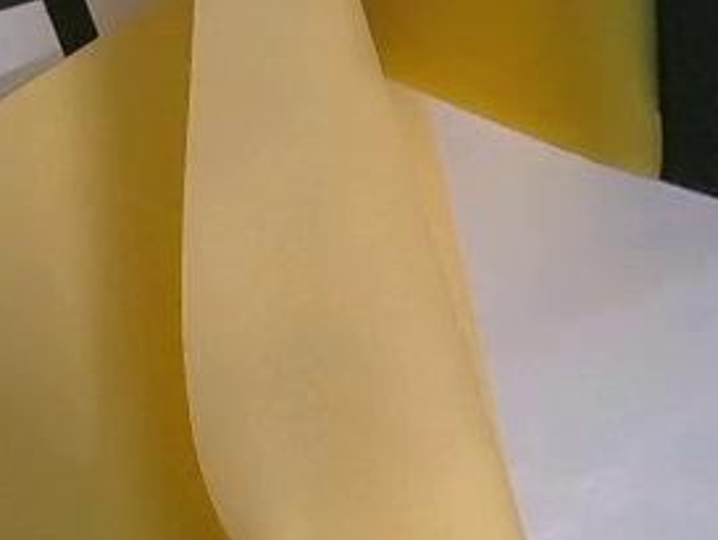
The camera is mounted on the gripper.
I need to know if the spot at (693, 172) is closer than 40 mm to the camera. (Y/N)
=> N.
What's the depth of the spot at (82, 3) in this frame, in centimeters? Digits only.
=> 9.4
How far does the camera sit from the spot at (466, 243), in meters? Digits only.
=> 0.119
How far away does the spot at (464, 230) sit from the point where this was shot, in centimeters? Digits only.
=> 11.9
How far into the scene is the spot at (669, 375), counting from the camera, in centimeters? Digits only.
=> 13.9
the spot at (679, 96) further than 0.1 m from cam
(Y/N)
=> N.
